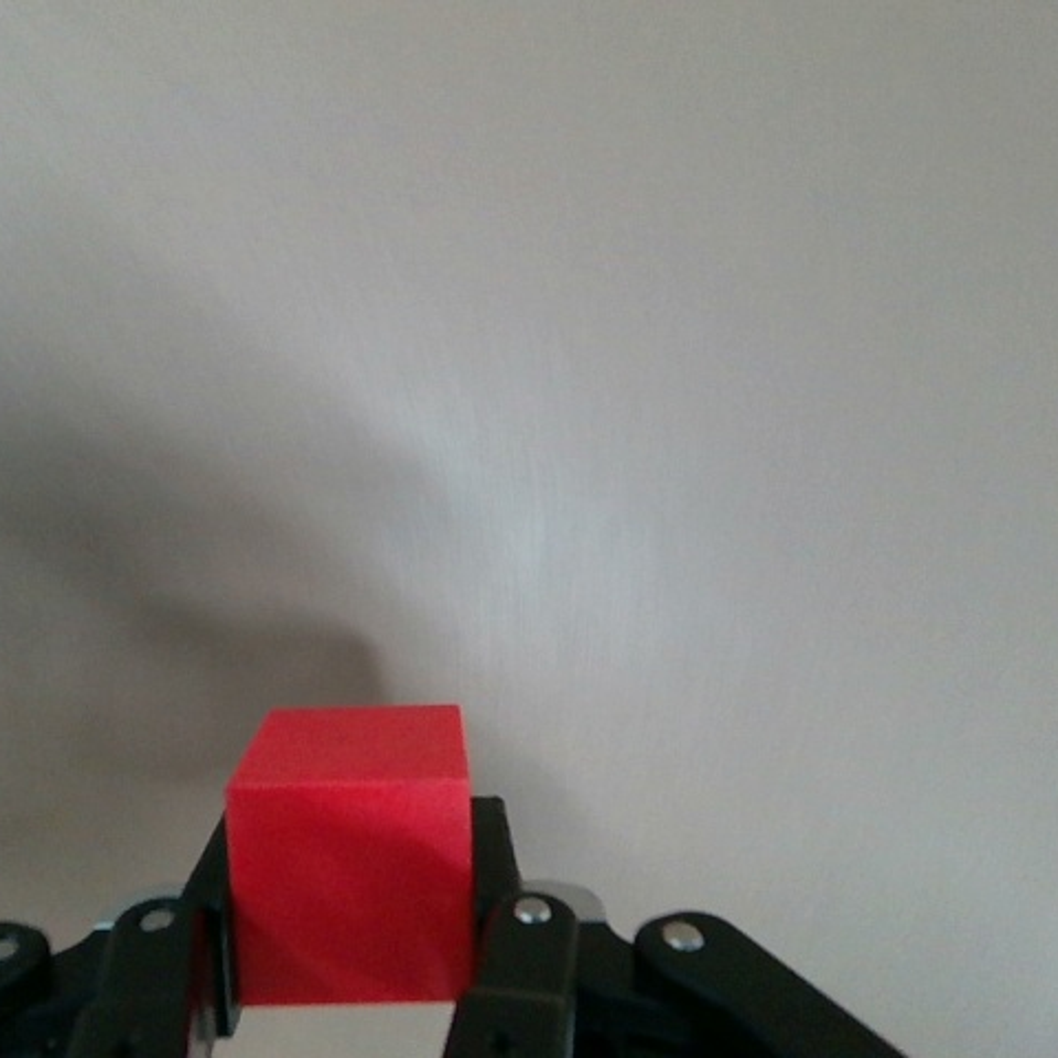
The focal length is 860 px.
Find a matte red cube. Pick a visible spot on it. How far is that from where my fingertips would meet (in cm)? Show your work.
Where the fingertips would meet: at (365, 843), depth ≈ 16.4 cm
Matte red cube: at (344, 799), depth ≈ 11.9 cm
Forward = object depth - fingertip depth = 11.9 - 16.4 = -4.5 cm
Right of the fingertips ≈ 0.0 cm
Down from the fingertips ≈ -2.2 cm
Straight-line distance = √(forward² + right² + down²) = √((-4.5)² + 0.0² + (-2.2)²) = 5.0 cm
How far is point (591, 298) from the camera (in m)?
0.198
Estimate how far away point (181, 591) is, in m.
0.193
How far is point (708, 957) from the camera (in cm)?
10.3
